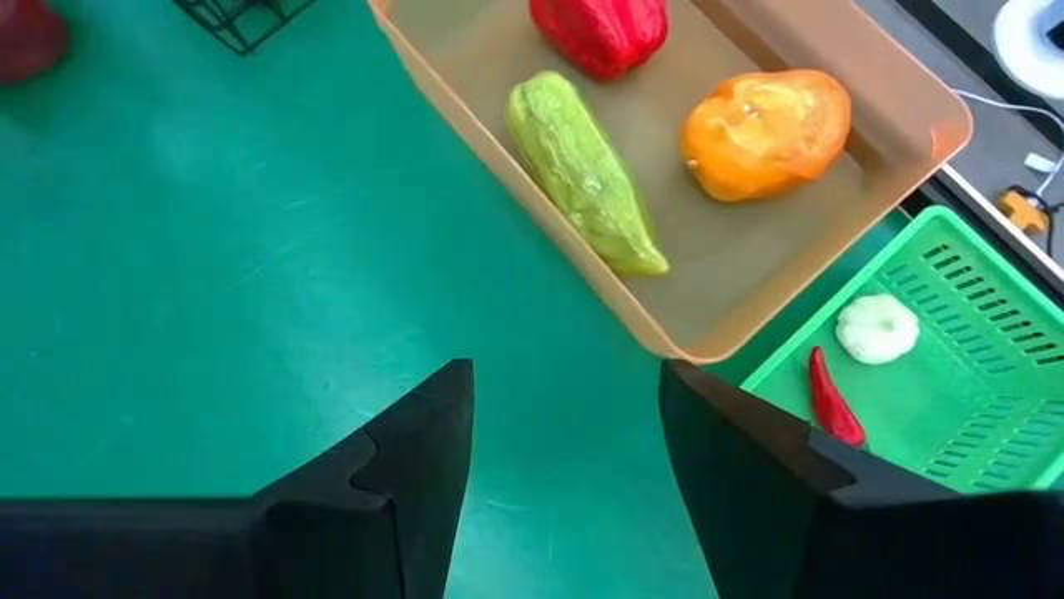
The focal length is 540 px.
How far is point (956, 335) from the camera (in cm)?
28.3
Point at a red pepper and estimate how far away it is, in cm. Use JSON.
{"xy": [602, 30], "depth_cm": 28.4}
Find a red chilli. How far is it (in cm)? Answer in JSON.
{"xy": [832, 400], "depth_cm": 27.3}
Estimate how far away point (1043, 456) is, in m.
0.23
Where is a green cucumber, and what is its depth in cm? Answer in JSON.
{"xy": [581, 167], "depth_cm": 26.6}
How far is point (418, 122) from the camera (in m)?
0.32
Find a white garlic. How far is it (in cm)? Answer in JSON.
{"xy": [875, 326], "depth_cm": 27.2}
